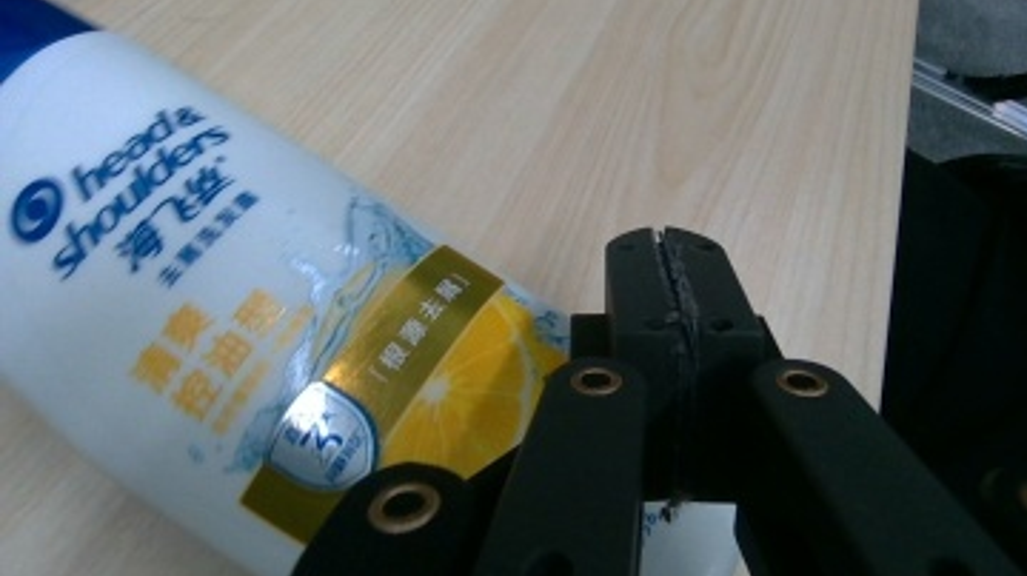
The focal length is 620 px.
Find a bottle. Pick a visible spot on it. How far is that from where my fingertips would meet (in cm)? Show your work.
Where the fingertips would meet: pixel (657, 280), depth ≈ 11.4 cm
Bottle: pixel (263, 346), depth ≈ 9.9 cm
Forward = object depth − fingertip depth = 9.9 − 11.4 = -1.5 cm
Right of the fingertips ≈ -6.4 cm
Down from the fingertips ≈ 1.0 cm
Total distance = √(forward² + right² + down²) = √((-1.5)² + (-6.4)² + 1.0²) = 6.6 cm
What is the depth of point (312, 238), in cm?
10.7
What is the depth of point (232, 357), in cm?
9.8
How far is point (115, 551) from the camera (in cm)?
10.5
